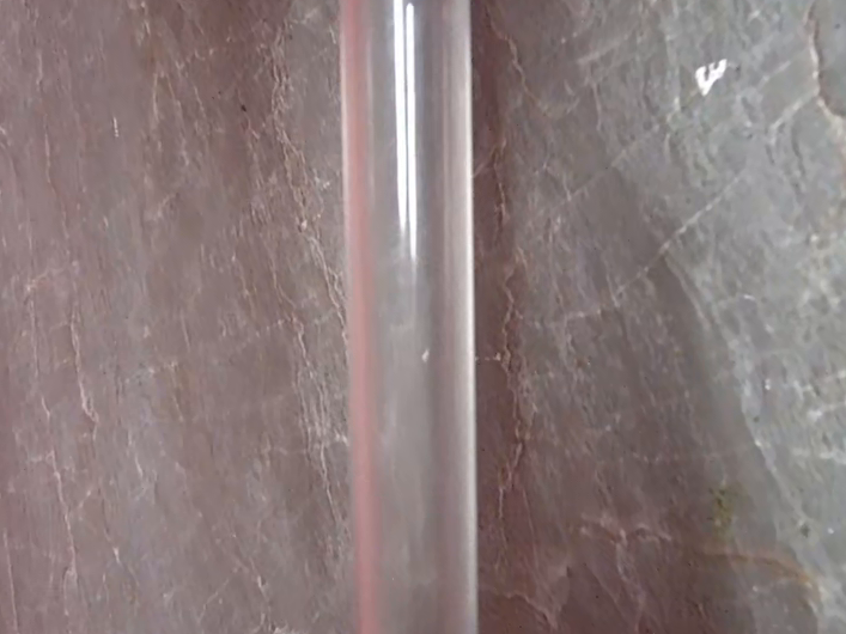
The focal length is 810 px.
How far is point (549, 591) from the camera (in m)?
0.163
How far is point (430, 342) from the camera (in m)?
0.090
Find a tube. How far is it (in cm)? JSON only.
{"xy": [407, 152], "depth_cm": 8.9}
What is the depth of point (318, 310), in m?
0.209
